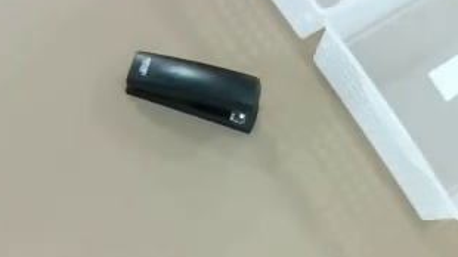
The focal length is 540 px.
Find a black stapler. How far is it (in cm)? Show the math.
Position in the image: (192, 92)
Edges: (130, 65), (258, 107)
Size in the image = sqrt((258 - 130)^2 + (107 - 65)^2) = 135 px
Actual size: about 11.5 cm
Depth = focal length * actual size / size in the image = 540 * 11.5 / 135 = 46.0 cm
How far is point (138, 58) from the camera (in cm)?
45.1
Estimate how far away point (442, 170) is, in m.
0.508
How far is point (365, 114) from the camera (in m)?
0.481
